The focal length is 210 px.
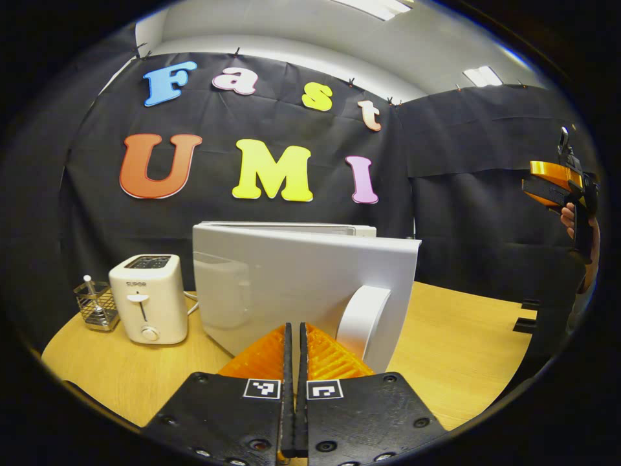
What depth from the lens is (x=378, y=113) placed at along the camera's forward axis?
1.087 meters

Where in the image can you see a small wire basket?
(96, 308)

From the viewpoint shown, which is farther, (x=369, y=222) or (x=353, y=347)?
(x=369, y=222)

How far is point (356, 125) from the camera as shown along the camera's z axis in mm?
1003

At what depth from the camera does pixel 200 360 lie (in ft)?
0.751

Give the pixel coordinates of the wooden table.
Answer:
[460, 350]

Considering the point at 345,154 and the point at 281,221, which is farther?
the point at 345,154

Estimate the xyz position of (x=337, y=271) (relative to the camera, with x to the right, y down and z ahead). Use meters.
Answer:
(0.020, 0.032, 0.147)

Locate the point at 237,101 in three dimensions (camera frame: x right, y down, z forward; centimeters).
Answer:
(-31.0, -65.9, 68.9)

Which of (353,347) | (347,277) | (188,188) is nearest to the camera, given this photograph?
(353,347)

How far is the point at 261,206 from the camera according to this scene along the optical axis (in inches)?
30.36

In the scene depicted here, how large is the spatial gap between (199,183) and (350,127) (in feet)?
2.757

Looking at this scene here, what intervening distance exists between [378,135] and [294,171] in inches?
25.76

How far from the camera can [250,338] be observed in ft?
0.685

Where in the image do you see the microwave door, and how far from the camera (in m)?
(306,285), 0.160 m

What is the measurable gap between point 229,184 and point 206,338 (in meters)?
0.600

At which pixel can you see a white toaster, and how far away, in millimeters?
(149, 298), 224 millimeters

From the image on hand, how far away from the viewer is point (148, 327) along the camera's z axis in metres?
0.216

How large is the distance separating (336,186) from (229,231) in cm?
78.7

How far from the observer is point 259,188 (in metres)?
0.768

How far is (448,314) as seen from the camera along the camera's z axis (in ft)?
1.446
